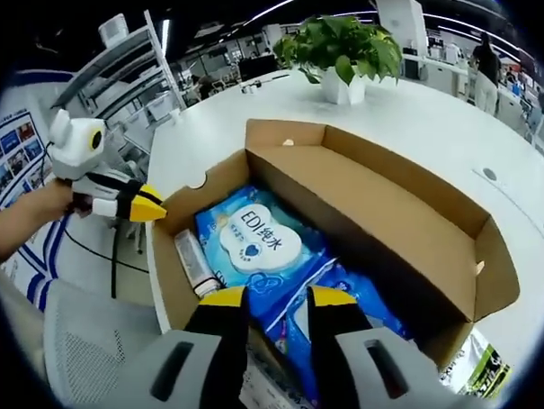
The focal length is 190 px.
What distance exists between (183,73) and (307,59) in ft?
20.672

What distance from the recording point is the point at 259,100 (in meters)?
0.731

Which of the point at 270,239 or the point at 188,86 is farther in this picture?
the point at 188,86

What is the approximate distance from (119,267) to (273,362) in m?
1.953

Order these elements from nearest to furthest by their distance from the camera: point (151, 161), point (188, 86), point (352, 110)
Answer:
point (352, 110), point (151, 161), point (188, 86)

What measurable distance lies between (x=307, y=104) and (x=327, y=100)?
6.8 centimetres

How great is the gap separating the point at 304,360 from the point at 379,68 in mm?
597

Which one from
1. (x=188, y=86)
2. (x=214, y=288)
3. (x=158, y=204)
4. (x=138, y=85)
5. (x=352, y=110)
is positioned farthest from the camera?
(x=188, y=86)

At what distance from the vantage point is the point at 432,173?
16.9cm

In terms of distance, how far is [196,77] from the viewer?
427.5 cm

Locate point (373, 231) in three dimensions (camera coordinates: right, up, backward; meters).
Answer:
(0.070, -0.019, -0.117)

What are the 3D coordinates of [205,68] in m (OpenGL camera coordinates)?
(-2.144, 4.314, -4.604)

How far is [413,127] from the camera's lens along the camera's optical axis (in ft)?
1.084

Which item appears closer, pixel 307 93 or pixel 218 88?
pixel 307 93

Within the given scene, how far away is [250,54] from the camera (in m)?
4.652

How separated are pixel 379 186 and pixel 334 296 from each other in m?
0.160

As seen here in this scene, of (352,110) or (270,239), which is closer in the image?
(270,239)

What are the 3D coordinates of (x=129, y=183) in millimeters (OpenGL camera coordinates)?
(-192, 28, -203)

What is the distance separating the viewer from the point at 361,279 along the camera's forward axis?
5.00 inches

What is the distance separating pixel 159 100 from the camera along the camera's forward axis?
156.3cm

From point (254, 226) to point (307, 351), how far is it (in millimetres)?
147

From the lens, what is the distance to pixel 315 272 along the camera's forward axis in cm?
15.0

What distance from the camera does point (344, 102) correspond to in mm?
484
